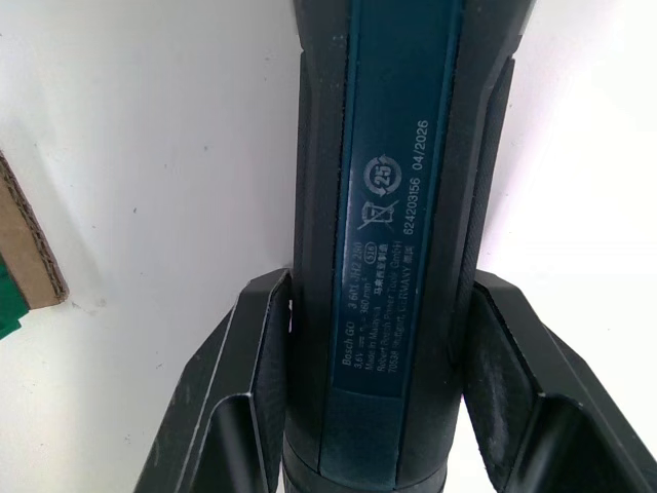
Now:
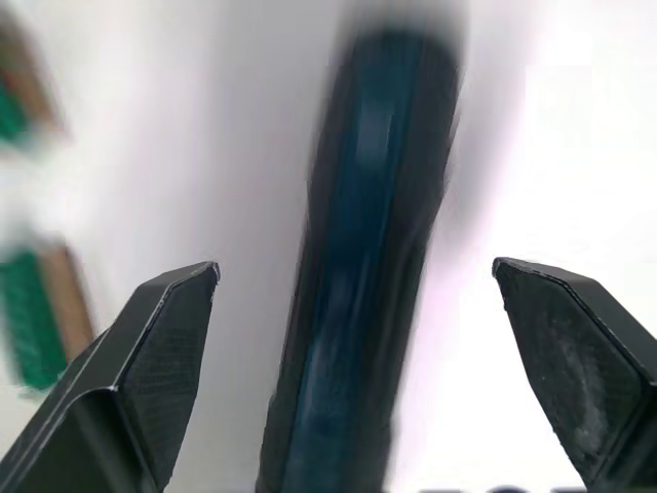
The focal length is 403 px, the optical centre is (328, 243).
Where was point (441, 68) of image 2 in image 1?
moved
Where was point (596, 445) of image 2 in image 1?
on the gripper
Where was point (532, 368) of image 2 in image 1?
on the gripper
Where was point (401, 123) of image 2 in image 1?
moved
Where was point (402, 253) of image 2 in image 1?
moved
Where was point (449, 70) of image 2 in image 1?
moved
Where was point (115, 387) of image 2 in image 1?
on the gripper
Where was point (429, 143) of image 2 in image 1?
moved
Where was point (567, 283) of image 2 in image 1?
on the gripper
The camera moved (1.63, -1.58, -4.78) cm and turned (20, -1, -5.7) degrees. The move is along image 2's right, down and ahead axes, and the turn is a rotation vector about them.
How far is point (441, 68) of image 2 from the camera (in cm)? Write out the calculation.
Same point in image 1: it moved, so can't triangulate
Depth: about 11.2 cm
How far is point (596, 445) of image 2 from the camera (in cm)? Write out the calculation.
Same point in image 1: it moves with the camera, so can't triangulate
Depth: about 6.7 cm
